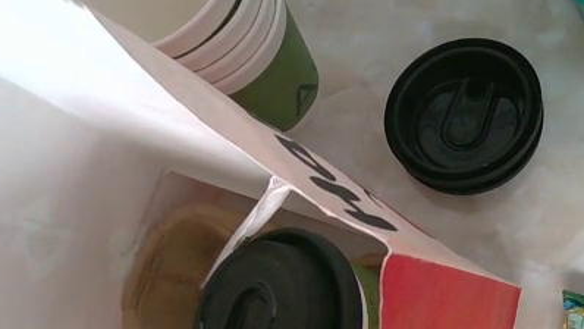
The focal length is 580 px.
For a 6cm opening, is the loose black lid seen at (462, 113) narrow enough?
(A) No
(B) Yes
A
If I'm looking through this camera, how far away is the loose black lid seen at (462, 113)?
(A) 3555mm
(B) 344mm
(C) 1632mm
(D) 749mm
B
